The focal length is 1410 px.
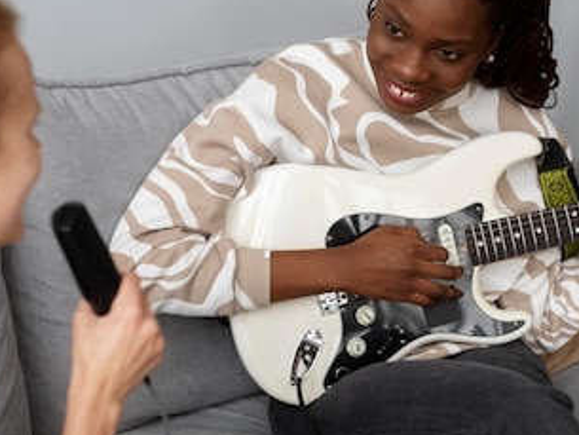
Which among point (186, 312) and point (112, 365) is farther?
point (186, 312)

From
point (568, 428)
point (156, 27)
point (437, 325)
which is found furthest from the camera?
point (156, 27)

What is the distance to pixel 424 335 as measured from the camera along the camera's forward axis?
6.05 ft

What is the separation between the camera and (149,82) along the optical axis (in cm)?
200

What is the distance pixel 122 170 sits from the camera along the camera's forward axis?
6.15 ft

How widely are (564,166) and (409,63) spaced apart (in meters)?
0.32

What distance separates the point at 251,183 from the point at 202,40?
575mm

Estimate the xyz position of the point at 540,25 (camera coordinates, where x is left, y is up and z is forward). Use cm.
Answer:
(-35, 27, 199)

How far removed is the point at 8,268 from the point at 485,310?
623mm

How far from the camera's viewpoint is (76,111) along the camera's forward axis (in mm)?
1896

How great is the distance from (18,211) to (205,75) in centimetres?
98

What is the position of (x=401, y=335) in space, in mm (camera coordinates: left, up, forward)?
(-146, -154, 1840)

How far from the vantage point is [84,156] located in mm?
1855

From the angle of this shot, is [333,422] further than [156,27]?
No

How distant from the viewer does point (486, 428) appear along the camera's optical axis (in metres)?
1.59

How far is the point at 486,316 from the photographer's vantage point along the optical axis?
187 cm

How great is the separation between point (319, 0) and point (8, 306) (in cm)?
97

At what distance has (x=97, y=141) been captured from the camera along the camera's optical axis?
187cm

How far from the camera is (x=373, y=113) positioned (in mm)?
1905

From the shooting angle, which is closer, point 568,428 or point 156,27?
point 568,428

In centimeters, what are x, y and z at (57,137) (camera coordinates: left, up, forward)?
(30, 10, 185)

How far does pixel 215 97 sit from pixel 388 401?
554mm

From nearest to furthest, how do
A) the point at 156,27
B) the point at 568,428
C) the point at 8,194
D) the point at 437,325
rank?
the point at 8,194 < the point at 568,428 < the point at 437,325 < the point at 156,27
